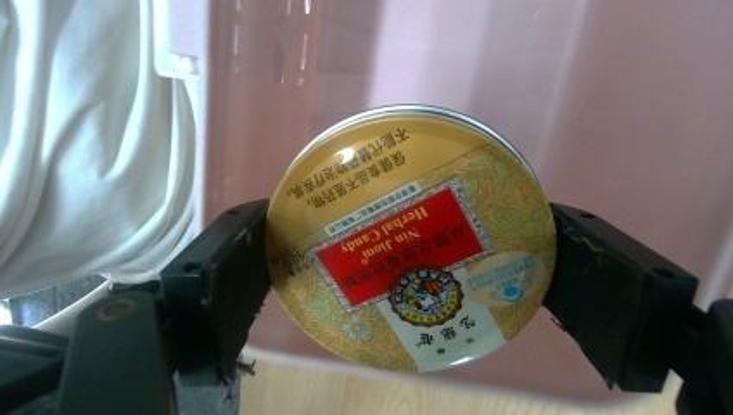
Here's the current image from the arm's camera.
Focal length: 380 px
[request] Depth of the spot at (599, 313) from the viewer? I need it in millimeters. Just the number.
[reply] 75
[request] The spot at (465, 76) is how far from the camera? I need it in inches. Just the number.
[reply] 8.4
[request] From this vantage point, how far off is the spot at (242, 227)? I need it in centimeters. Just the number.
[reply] 8.1
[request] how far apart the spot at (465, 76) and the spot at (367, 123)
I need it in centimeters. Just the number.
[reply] 15.8
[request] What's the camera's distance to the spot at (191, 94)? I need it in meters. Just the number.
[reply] 0.223
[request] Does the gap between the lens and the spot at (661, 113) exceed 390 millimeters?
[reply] no
